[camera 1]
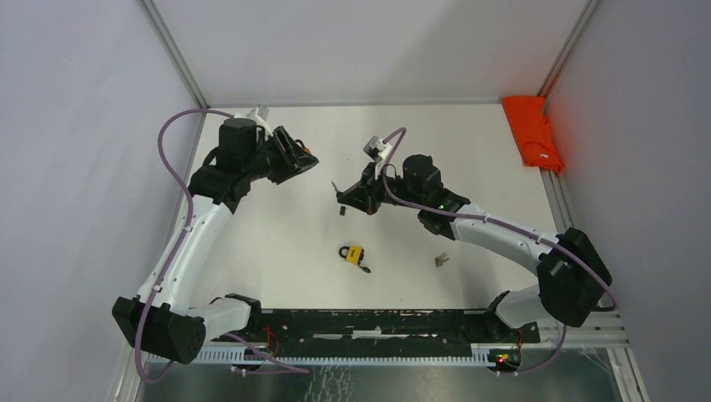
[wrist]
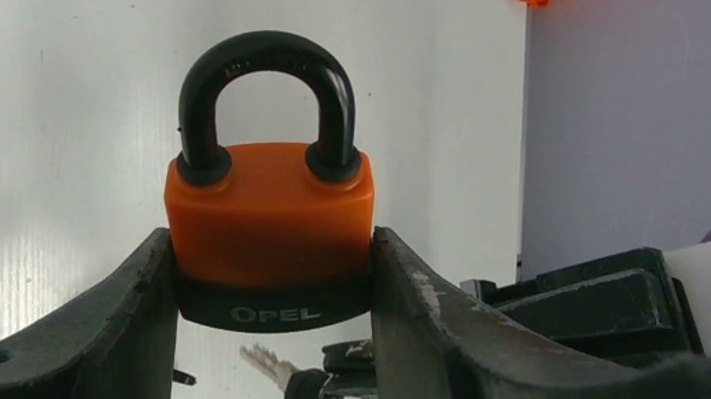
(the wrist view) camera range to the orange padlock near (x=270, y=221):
12.0cm
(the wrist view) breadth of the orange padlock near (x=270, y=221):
4.3cm
